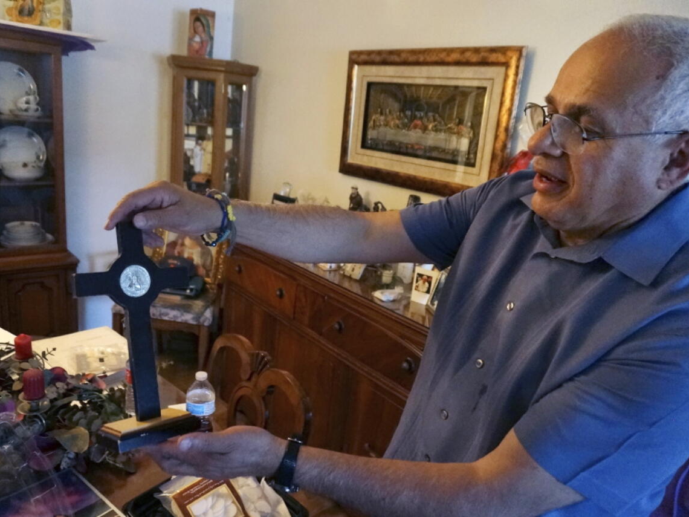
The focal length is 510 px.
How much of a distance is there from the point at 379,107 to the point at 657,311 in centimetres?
189

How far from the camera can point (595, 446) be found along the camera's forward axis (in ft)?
2.30

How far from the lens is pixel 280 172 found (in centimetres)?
312

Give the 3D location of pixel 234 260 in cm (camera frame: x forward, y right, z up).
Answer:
(265, -58, -1)

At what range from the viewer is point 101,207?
10.6 feet

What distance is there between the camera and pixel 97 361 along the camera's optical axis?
1565 millimetres

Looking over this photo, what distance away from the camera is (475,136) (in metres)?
2.02

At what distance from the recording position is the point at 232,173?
3.27 metres

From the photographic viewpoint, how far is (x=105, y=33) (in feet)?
9.72

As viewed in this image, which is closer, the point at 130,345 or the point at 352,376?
the point at 130,345

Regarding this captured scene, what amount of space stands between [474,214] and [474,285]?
0.20m

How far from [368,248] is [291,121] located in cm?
200

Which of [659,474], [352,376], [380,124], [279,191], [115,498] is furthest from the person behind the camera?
[279,191]

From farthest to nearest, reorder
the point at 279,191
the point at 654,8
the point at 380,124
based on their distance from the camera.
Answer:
the point at 279,191, the point at 380,124, the point at 654,8

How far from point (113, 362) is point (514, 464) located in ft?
4.16

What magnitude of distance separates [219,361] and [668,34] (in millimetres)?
1343

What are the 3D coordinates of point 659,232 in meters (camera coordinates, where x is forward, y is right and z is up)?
(0.79, 0.49, 0.04)

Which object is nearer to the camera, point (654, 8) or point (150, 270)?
point (150, 270)

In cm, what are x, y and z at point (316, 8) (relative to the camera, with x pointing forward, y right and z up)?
(274, -15, 135)

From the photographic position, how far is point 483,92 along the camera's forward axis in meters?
1.97

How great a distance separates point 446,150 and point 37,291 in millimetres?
2284

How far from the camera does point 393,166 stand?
7.75 ft
